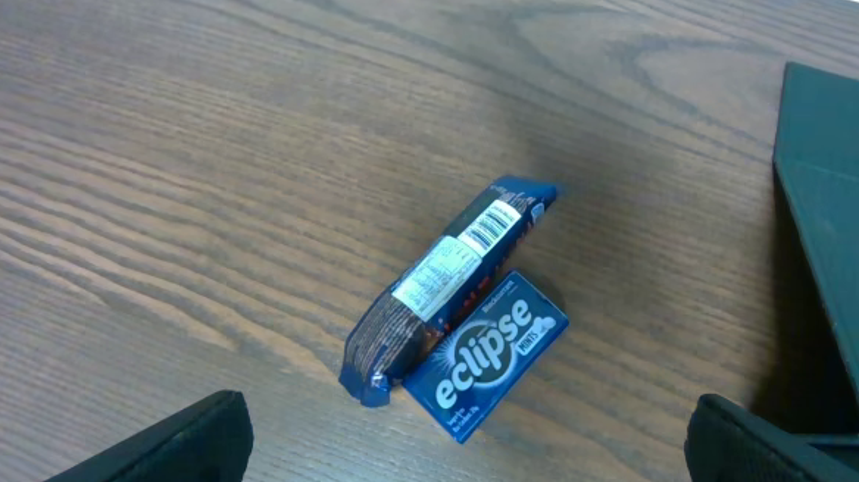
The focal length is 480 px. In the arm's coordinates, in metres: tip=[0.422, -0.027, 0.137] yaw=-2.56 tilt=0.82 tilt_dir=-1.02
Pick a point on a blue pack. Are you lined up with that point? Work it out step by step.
Blue pack: at (480, 360)
Where the gripper would land if lowered vertically: (452, 428)
Offset right in the picture ≈ 0.012 m
Offset up in the picture ≈ 0.029 m
Picture right, in the arm's axes = (cos(yaw), sin(yaw)) = (cos(-2.56), sin(-2.56)) = (-0.836, -0.549)
Picture up, in the arm's axes = (-sin(yaw), cos(yaw)) = (0.549, -0.836)
Move = offset right × picture right + offset up × picture up = 0.012 × (-0.836, -0.549) + 0.029 × (0.549, -0.836) = (0.006, -0.031) m
New position = tip + move = (0.422, -0.027) + (0.006, -0.031) = (0.428, -0.058) m
Length of the move = √(0.006² + (-0.031)²) = 0.032 m
Lined up (within 0.02 m)? 0.032 ≥ 0.02, so no
